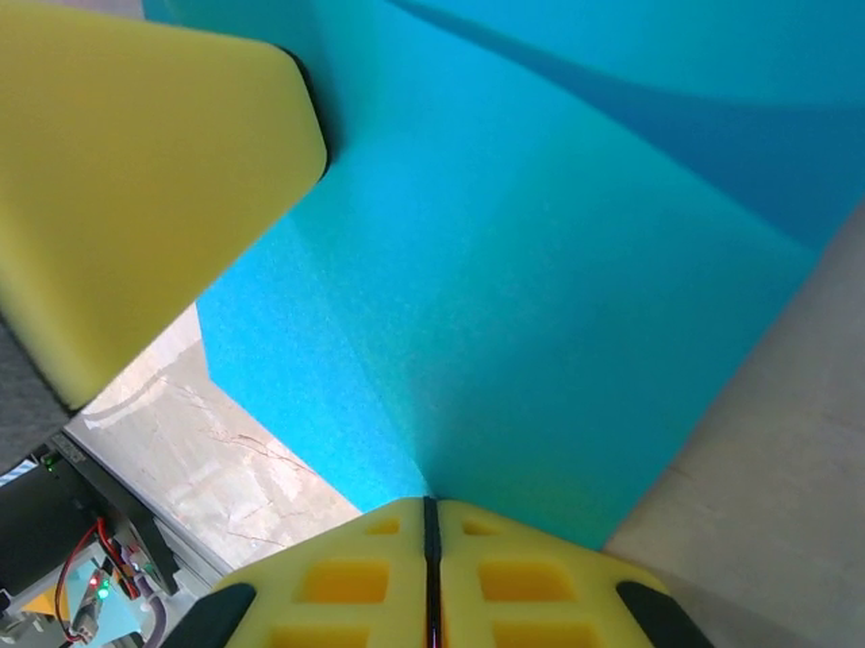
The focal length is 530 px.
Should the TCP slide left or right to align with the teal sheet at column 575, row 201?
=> Right
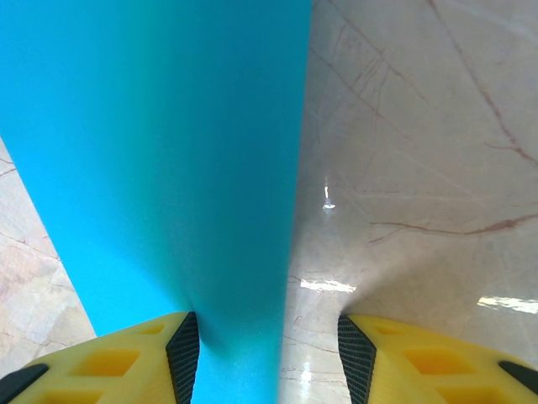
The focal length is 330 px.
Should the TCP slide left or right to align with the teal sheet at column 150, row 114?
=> Left
